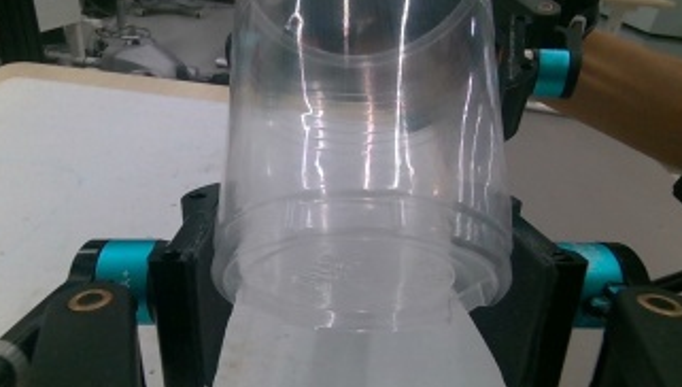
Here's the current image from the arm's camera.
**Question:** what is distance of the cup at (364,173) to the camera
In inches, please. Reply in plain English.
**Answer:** The cup at (364,173) appears at a camera distance of 3.1 inches.

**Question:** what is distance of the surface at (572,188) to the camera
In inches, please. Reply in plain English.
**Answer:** The surface at (572,188) appears at a camera distance of 77.6 inches.

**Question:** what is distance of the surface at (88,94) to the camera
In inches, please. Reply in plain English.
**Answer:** The surface at (88,94) appears at a camera distance of 20.1 inches.

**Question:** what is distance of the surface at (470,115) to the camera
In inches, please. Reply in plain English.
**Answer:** The surface at (470,115) appears at a camera distance of 3.4 inches.

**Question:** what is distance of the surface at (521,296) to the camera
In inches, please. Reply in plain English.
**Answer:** The surface at (521,296) appears at a camera distance of 3.4 inches.

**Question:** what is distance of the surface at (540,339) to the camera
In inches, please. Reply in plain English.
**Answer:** The surface at (540,339) appears at a camera distance of 3.3 inches.

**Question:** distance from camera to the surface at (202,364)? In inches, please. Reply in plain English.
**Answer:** Seen from the camera, the surface at (202,364) lies at a depth of 3.3 inches.

